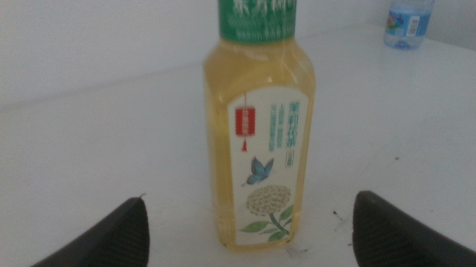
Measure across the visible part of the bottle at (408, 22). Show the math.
Real size ≈ 6.1 cm
Opposite edges: (388, 17), (426, 27)
Size in pixels = √((426 - 388)² + (27 - 17)²) = 39 px
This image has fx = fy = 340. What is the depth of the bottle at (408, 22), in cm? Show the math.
Depth = focal length × real size / size in pixels = 340 × 6.1 / 39 = 53.2 cm
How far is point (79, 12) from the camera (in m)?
0.426
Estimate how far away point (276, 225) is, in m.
0.221
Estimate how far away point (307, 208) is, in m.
0.275
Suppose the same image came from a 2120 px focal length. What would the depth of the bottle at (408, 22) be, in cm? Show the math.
Depth = focal length × real size / size in pixels = 2120 × 6.1 / 39 = 331.6 cm
